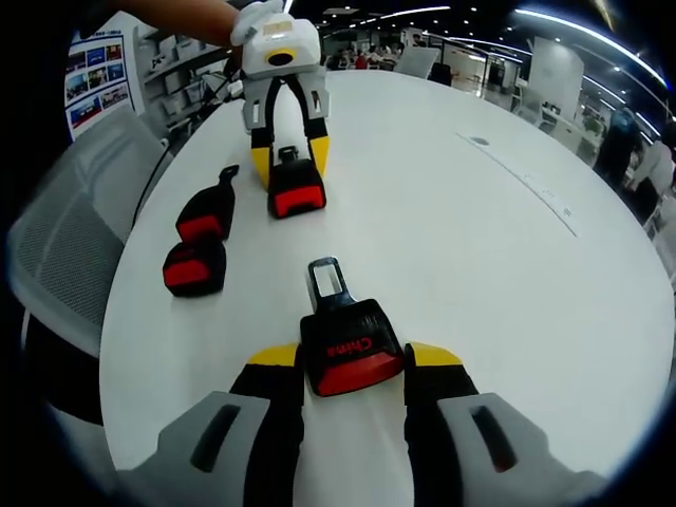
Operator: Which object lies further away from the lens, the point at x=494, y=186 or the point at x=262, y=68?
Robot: point at x=494, y=186
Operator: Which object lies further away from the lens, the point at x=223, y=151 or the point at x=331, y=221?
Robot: point at x=223, y=151
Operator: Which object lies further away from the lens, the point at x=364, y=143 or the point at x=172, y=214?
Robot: point at x=364, y=143
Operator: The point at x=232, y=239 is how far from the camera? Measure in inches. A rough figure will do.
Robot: 8
